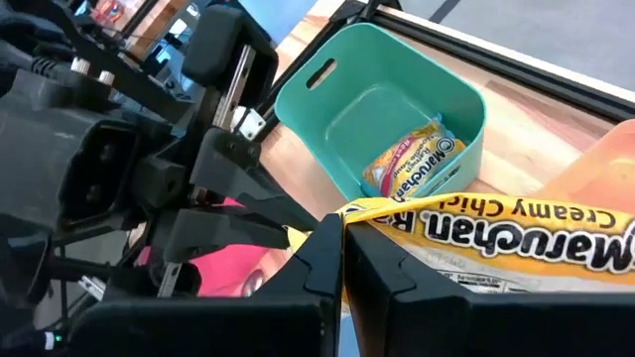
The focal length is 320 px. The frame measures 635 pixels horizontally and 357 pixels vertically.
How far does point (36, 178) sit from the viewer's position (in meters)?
0.12

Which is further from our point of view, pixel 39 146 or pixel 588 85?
pixel 588 85

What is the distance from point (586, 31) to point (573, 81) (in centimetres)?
119.5

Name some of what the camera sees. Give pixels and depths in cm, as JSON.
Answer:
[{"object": "teal bin", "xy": [382, 94], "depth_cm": 53.3}]

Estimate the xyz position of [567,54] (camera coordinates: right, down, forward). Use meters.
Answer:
(0.960, -0.468, 1.222)

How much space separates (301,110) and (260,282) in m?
0.28

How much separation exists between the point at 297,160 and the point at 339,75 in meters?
0.17

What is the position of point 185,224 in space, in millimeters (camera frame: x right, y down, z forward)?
(-64, 24, 159)

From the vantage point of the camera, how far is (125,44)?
132.4cm

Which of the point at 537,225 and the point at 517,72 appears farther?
the point at 517,72

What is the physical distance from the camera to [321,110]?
541 mm

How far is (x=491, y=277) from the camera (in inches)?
4.07

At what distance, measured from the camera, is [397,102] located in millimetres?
512

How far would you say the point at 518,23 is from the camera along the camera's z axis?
1383mm

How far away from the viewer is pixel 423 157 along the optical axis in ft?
1.27

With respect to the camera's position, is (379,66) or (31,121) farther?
(379,66)

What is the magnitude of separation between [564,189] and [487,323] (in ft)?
1.30

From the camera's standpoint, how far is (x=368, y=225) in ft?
0.31
